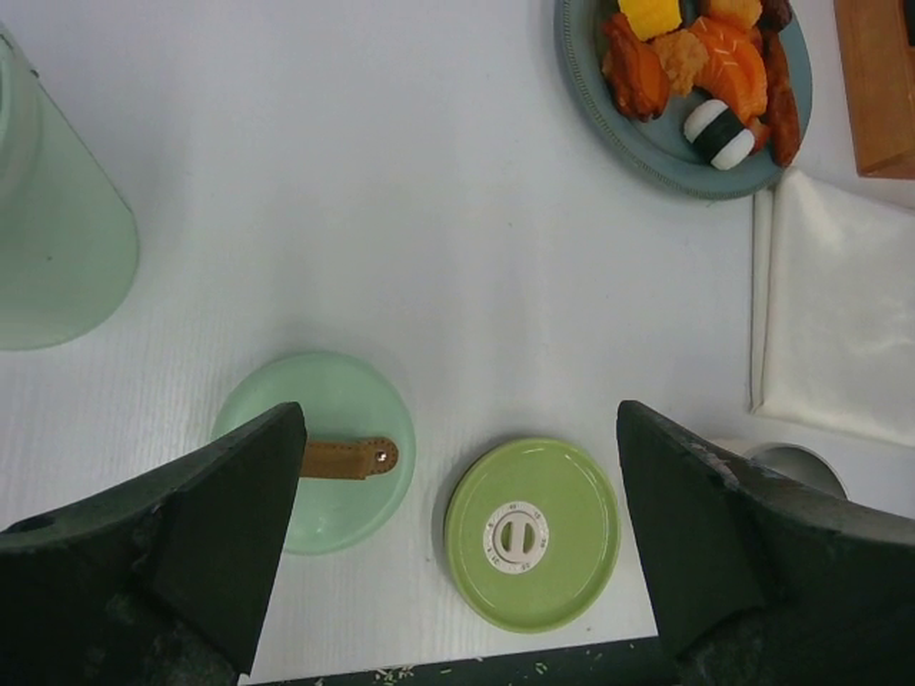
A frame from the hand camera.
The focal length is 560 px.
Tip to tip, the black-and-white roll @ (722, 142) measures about 47 mm.
